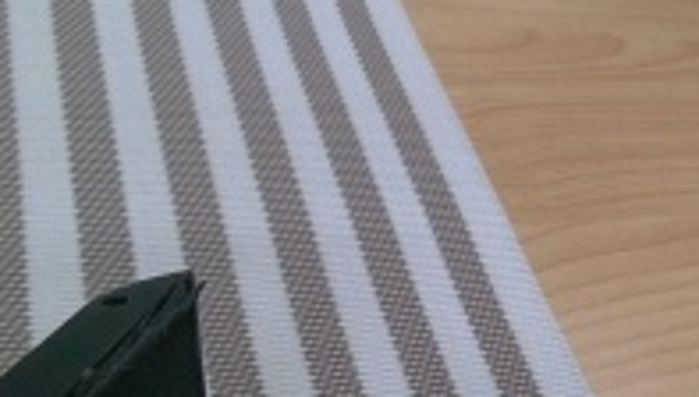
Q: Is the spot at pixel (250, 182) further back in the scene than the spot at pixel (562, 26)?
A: no
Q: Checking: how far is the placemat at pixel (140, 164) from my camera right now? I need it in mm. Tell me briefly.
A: The depth is 208 millimeters.
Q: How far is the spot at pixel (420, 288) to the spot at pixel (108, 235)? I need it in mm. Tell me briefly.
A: Somewhere around 77 millimeters.
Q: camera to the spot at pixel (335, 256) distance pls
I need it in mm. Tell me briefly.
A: Its depth is about 202 millimeters.
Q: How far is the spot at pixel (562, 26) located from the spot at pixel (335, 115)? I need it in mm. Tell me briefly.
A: approx 122 millimeters
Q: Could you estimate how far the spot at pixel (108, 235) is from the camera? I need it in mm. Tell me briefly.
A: Maybe 191 millimeters.
